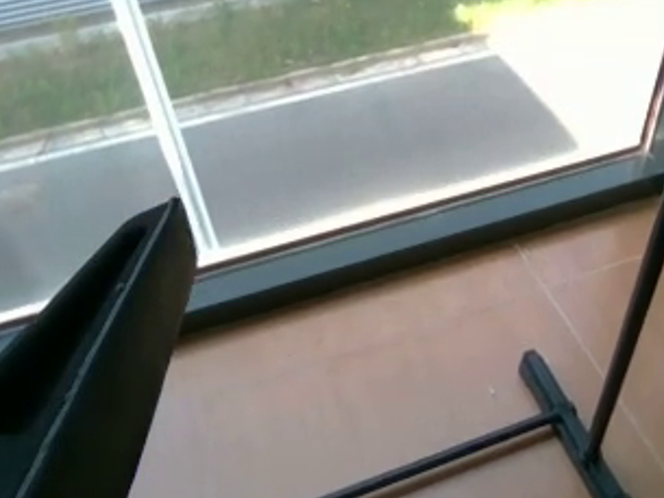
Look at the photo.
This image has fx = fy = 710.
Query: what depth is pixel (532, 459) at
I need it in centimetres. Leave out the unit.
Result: 66.2
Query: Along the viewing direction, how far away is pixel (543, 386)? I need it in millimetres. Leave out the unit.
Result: 701
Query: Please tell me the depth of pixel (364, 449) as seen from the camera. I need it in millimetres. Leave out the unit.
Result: 694
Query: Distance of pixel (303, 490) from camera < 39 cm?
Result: No.
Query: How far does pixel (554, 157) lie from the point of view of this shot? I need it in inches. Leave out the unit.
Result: 38.3
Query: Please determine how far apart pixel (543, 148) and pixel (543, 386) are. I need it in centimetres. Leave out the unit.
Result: 38.9
